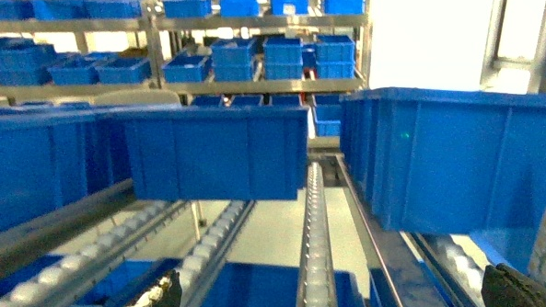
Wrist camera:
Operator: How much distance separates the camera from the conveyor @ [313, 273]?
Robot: ~412 mm
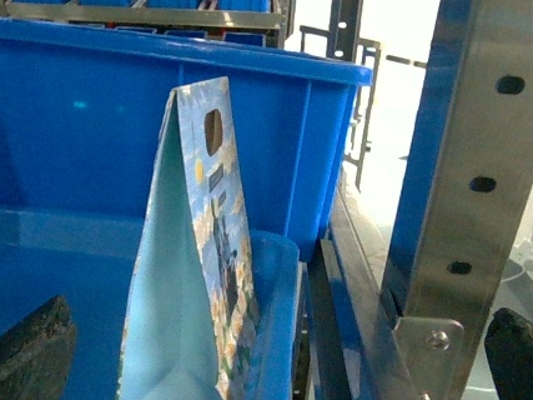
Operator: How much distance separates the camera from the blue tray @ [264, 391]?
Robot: ~218 mm
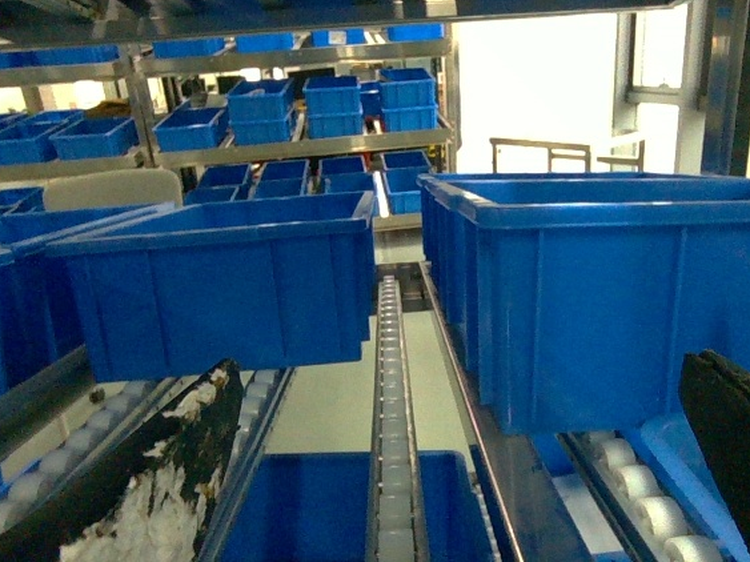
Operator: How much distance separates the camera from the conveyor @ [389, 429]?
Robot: ~487 mm
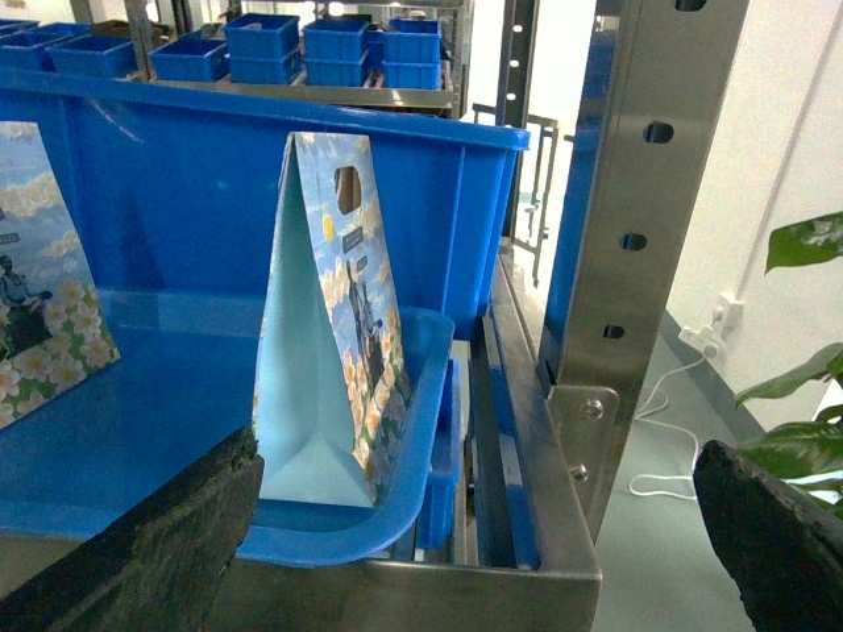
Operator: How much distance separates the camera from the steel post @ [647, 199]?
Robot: ~241 mm
